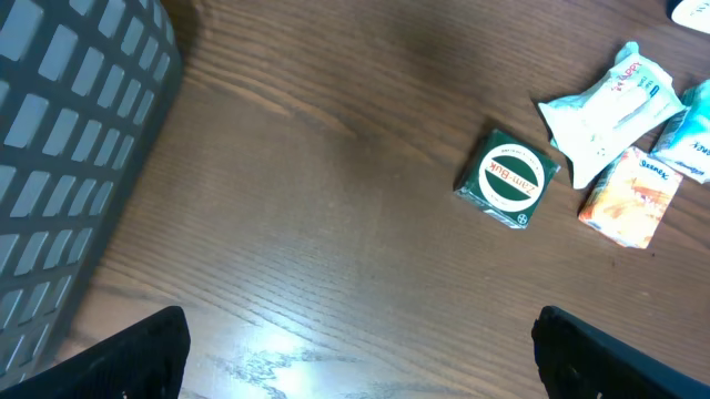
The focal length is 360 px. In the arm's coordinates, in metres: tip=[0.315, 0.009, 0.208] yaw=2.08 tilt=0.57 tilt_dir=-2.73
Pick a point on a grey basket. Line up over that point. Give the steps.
Grey basket: at (92, 67)
Where the gripper would land: (340, 266)
Gap right in the picture: about -0.140 m
Gap up in the picture: about 0.115 m
Picture right, in the arm's axes = (cos(yaw), sin(yaw)) = (cos(2.08), sin(2.08)) = (-0.487, 0.873)
Picture up, in the arm's axes = (-sin(yaw), cos(yaw)) = (-0.873, -0.487)
Move = gap right * picture right + gap up * picture up = -0.140 * (-0.487, 0.873) + 0.115 * (-0.873, -0.487) = (-0.032, -0.178) m
Goal = tip + move = (0.315, 0.009) + (-0.032, -0.178) = (0.283, -0.169) m
Length of the move = sqrt((-0.032)^2 + (-0.178)^2) = 0.181 m
Lined up to begin with (within 0.02 m)? 0.181 >= 0.02, so no
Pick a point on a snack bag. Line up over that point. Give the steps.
Snack bag: at (600, 120)
Where the gripper would land: (340, 266)
Gap right in the picture: about 0.217 m
Gap up in the picture: about 0.125 m
Picture right, in the arm's axes = (cos(yaw), sin(yaw)) = (cos(2.08), sin(2.08)) = (-0.487, 0.873)
Picture up, in the arm's axes = (-sin(yaw), cos(yaw)) = (-0.873, -0.487)
Move = gap right * picture right + gap up * picture up = 0.217 * (-0.487, 0.873) + 0.125 * (-0.873, -0.487) = (-0.215, 0.129) m
Goal = tip + move = (0.315, 0.009) + (-0.215, 0.129) = (0.100, 0.138) m
Length of the move = sqrt((-0.215)^2 + 0.129^2) = 0.251 m
Lined up to begin with (within 0.02 m)? 0.251 >= 0.02, so no
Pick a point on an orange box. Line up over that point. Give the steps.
Orange box: at (627, 204)
Where the gripper would land: (340, 266)
Gap right in the picture: about 0.237 m
Gap up in the picture: about 0.054 m
Picture right, in the arm's axes = (cos(yaw), sin(yaw)) = (cos(2.08), sin(2.08)) = (-0.487, 0.873)
Picture up, in the arm's axes = (-sin(yaw), cos(yaw)) = (-0.873, -0.487)
Move = gap right * picture right + gap up * picture up = 0.237 * (-0.487, 0.873) + 0.054 * (-0.873, -0.487) = (-0.163, 0.181) m
Goal = tip + move = (0.315, 0.009) + (-0.163, 0.181) = (0.152, 0.190) m
Length of the move = sqrt((-0.163)^2 + 0.181^2) = 0.244 m
Lined up to begin with (within 0.02 m)? 0.244 >= 0.02, so no
